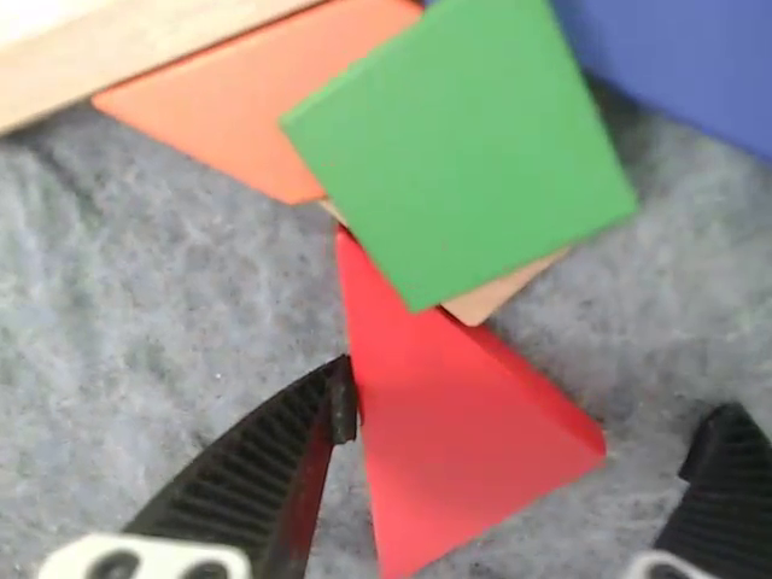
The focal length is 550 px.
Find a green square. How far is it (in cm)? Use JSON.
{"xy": [460, 150], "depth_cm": 7.5}
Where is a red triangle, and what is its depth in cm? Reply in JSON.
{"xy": [471, 434], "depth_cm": 11.0}
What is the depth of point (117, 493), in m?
0.15
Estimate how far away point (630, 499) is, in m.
0.12
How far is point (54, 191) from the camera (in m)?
0.10
